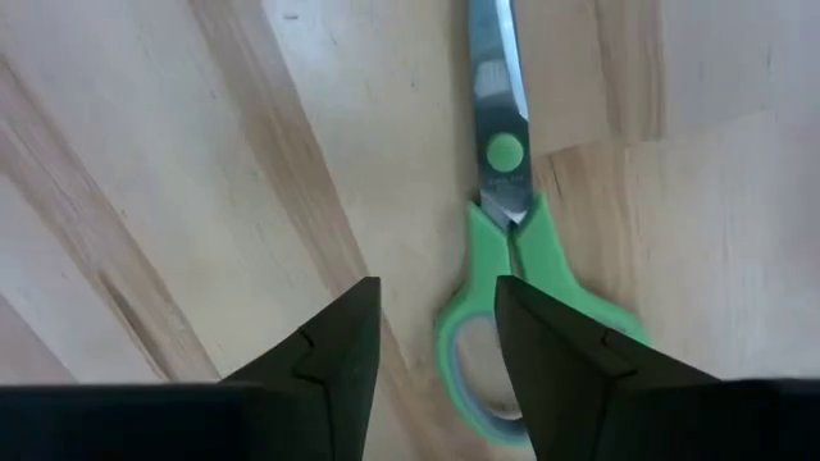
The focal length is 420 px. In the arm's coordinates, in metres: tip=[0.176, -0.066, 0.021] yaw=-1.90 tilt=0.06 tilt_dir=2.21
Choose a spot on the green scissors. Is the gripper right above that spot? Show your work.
Green scissors: at (510, 222)
Spot straight below the gripper: (443, 242)
Gap right in the image: about 0.021 m
Gap up in the image: about 0.010 m
Image right, in the arm's axes = (cos(yaw), sin(yaw)) = (cos(-1.90), sin(-1.90)) = (-0.323, -0.946)
Image up, in the arm's axes = (-sin(yaw), cos(yaw)) = (0.946, -0.323)
Move = gap right * image right + gap up * image up = 0.021 * (-0.323, -0.946) + 0.010 * (0.946, -0.323) = (0.003, -0.023) m
Target = tip + move = (0.176, -0.066) + (0.003, -0.023) = (0.179, -0.089) m
Length of the move = sqrt(0.003^2 + (-0.023)^2) = 0.023 m
Lined up (within 0.02 m)? 0.023 >= 0.02, so no
